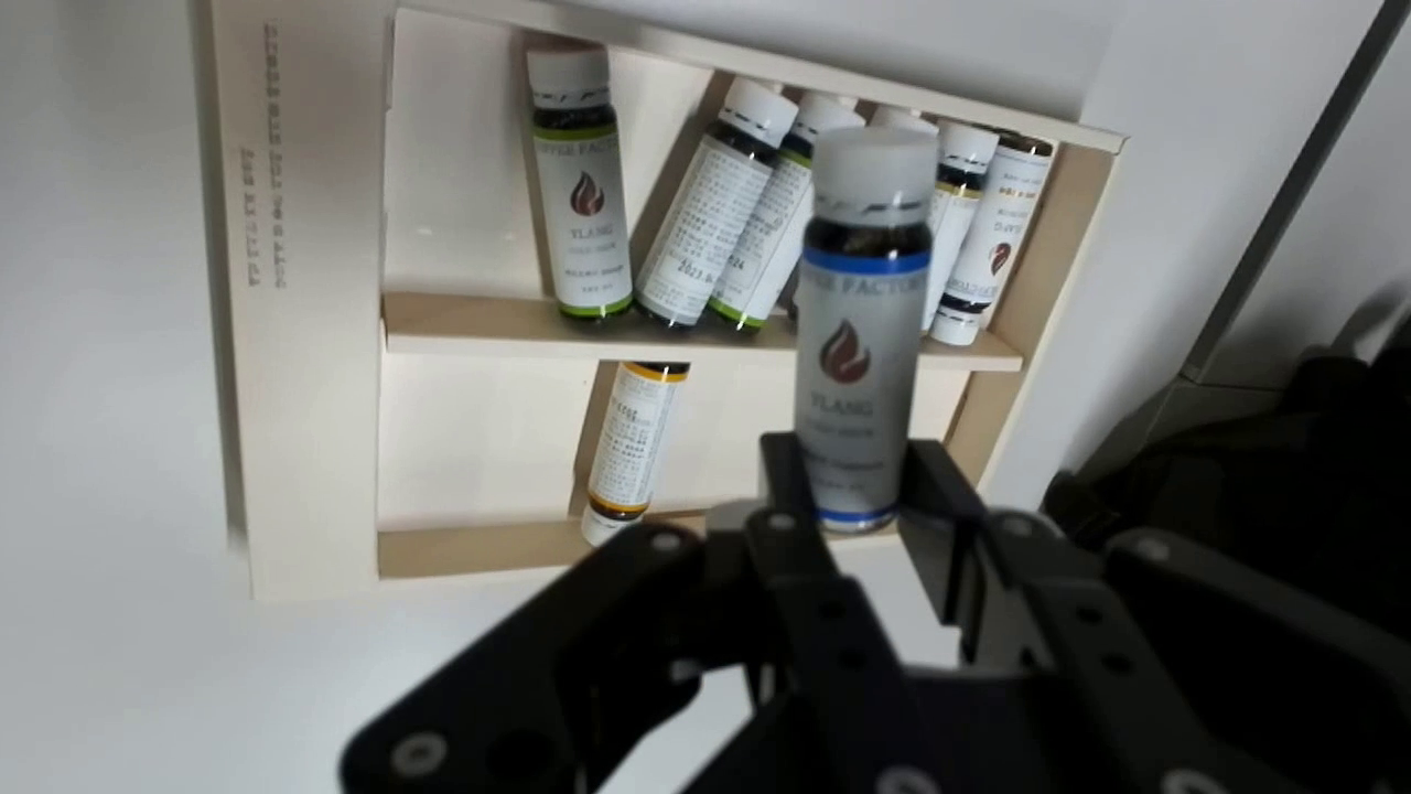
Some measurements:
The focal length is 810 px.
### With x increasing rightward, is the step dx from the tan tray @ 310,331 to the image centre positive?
Yes.

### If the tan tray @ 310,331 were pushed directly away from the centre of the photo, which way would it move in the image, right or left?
Left.

